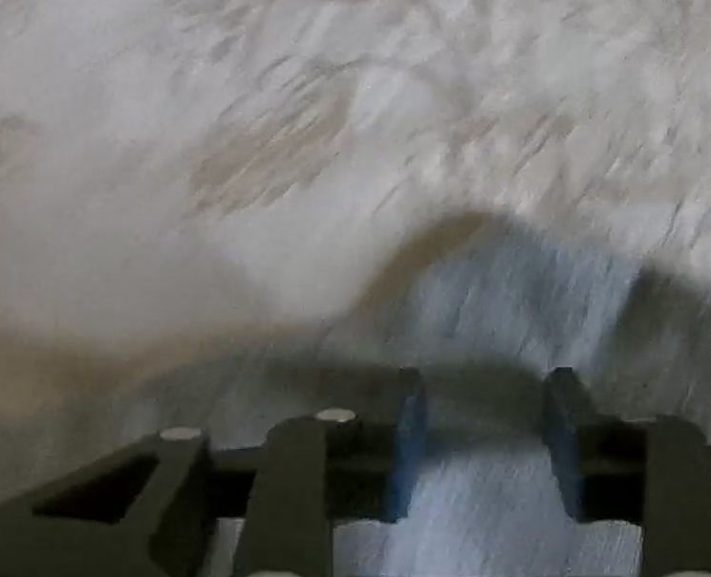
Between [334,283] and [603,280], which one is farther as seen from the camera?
[334,283]

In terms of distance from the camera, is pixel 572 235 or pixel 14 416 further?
pixel 14 416

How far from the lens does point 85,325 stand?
0.696 ft

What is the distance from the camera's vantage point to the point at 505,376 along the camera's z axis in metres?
0.15

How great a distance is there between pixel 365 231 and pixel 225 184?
0.162 ft

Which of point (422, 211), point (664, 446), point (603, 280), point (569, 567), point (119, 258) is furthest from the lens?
point (119, 258)

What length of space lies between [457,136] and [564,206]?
0.04 meters

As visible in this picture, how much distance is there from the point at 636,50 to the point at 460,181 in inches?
2.37

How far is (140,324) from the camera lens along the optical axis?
0.20 m

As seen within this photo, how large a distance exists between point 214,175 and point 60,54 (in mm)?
110

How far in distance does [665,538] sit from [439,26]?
0.17 metres

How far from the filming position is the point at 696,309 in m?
0.15

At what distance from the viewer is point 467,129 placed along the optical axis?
0.18 meters

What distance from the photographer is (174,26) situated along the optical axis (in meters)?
0.24

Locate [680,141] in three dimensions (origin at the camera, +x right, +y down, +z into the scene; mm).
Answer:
(80, -36, 161)

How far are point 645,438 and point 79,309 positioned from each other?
17.8 cm

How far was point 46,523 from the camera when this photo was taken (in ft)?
0.23

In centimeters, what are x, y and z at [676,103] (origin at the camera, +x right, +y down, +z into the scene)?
(8.1, -4.7, 16.5)

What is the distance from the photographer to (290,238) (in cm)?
19.5

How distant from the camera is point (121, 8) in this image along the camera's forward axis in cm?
25.6

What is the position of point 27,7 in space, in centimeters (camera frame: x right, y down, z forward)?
(-15.4, -12.1, 28.4)

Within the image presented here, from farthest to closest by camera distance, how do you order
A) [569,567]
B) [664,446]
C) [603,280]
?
[603,280] → [569,567] → [664,446]

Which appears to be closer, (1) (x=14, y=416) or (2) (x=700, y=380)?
(2) (x=700, y=380)
